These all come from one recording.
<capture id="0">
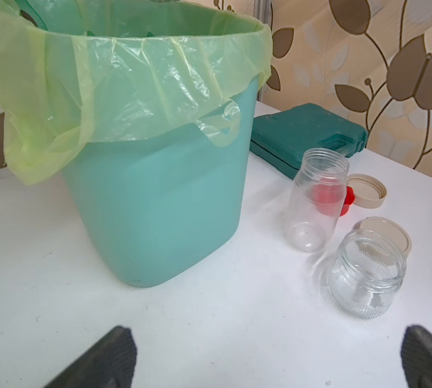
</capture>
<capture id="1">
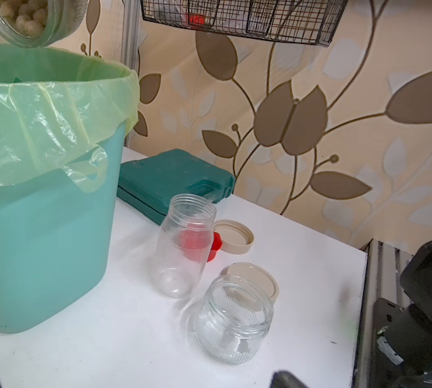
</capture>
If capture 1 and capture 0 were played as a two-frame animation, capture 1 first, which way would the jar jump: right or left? right
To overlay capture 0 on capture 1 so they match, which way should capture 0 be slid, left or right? left
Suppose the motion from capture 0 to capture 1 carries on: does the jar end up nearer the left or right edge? left
